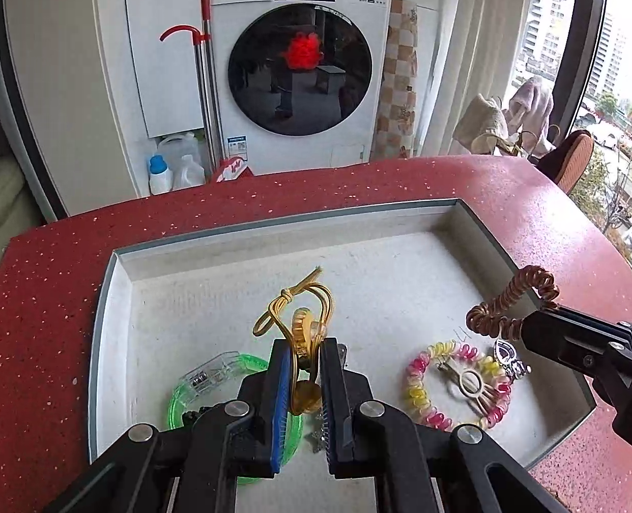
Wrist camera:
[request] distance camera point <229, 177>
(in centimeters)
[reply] 94.7 centimeters
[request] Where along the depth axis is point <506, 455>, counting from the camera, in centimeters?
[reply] 5.6 centimeters
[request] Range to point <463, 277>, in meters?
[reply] 0.238 meters
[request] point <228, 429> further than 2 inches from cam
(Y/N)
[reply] Y
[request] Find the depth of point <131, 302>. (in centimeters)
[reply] 20.5 centimeters
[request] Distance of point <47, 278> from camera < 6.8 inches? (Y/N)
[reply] N
